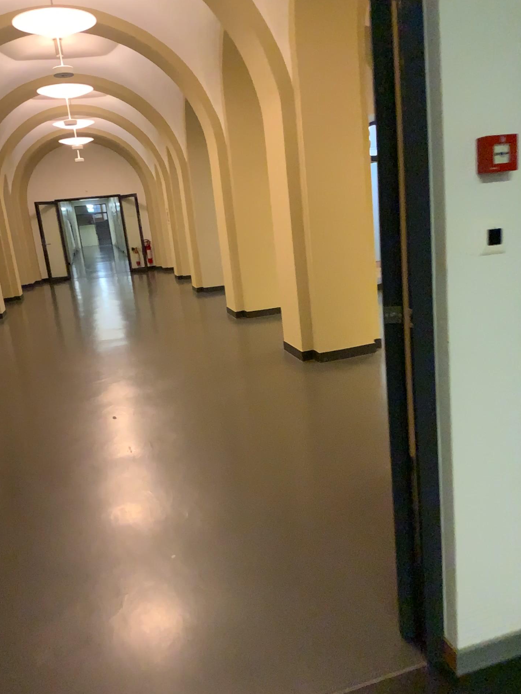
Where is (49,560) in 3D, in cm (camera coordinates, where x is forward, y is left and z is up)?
(258, 93, -94)

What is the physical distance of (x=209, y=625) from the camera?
2.08 metres

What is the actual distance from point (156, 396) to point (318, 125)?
2627 mm

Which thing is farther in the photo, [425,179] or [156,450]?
[156,450]

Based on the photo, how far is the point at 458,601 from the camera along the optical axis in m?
1.71

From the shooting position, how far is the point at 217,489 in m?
3.10

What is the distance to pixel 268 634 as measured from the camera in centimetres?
201

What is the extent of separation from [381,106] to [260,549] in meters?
1.83

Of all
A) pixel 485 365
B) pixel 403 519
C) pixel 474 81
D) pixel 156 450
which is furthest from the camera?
pixel 156 450

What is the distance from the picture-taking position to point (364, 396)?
4.30 metres

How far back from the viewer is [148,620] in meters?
2.13

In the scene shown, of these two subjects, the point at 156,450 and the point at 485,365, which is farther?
the point at 156,450

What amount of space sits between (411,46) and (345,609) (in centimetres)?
181

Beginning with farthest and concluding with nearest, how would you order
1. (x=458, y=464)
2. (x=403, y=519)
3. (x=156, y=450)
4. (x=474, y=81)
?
(x=156, y=450) → (x=403, y=519) → (x=458, y=464) → (x=474, y=81)

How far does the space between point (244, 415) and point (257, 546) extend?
168 centimetres

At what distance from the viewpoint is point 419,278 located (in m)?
1.58

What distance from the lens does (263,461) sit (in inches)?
133

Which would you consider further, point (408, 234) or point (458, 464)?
point (458, 464)

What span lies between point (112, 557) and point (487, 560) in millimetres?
1585

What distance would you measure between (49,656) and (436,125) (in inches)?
81.1

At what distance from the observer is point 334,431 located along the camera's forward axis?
146 inches

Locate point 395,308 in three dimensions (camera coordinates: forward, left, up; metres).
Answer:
(1.67, -0.39, 0.11)

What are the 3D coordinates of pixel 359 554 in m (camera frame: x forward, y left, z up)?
(2.40, -0.41, -0.85)
